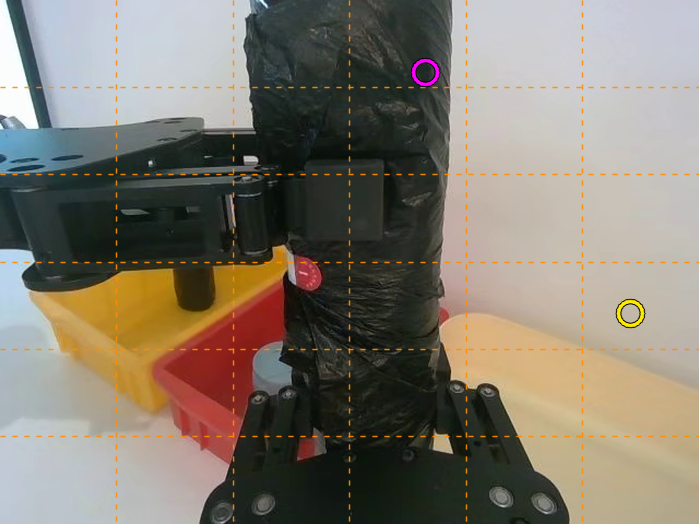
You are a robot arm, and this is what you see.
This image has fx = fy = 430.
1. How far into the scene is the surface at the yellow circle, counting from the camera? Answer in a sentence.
The range from the camera to the surface at the yellow circle is 36.4 centimeters.
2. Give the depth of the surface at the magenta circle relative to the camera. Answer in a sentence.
The surface at the magenta circle sits 10.2 centimeters from the camera.
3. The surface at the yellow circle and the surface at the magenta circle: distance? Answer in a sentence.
distance from the surface at the yellow circle to the surface at the magenta circle is roughly 35.6 centimeters
